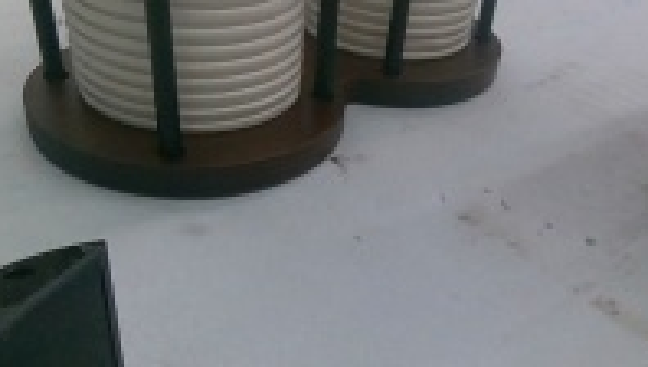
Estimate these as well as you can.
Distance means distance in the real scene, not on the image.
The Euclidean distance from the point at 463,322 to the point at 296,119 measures 98 millimetres.
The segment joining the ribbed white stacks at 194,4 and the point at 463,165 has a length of 105 millimetres.
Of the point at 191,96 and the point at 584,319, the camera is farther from the point at 191,96.
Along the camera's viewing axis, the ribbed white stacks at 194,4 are 210 millimetres out.
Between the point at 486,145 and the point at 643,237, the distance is 69 millimetres.
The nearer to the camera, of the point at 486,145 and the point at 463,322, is the point at 463,322.
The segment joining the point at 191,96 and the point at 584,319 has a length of 133 millimetres.
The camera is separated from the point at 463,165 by 252 millimetres.
